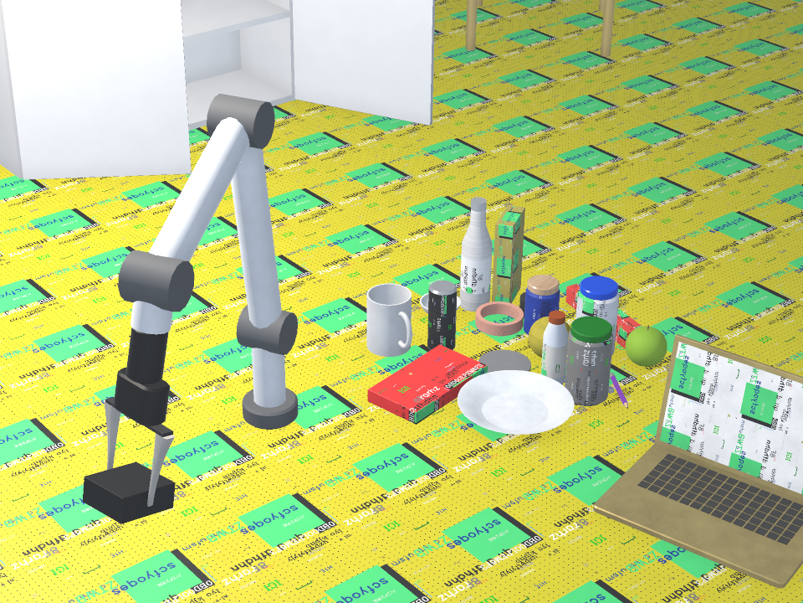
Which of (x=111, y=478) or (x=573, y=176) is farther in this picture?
(x=573, y=176)

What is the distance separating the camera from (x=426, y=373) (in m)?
2.81

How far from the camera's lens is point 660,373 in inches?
112.92

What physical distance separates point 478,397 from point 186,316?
0.64 m

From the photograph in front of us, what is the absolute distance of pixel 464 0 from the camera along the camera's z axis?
4.72 meters

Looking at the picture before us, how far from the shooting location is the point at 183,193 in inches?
88.91

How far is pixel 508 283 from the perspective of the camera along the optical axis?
3.04 m

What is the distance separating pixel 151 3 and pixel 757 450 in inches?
66.28

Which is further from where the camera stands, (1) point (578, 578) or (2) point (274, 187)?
(2) point (274, 187)

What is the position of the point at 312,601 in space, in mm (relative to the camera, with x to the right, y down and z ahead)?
(-133, 449, 2300)

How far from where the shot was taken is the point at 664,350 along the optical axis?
285.9 cm

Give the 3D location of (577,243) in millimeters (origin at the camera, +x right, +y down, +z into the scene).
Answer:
(381, -126, 3321)

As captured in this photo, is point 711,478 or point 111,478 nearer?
point 111,478

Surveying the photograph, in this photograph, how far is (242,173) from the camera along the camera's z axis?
7.933 feet

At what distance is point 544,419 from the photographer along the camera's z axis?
2723 millimetres

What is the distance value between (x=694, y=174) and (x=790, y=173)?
22.8cm

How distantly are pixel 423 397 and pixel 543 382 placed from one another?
229mm
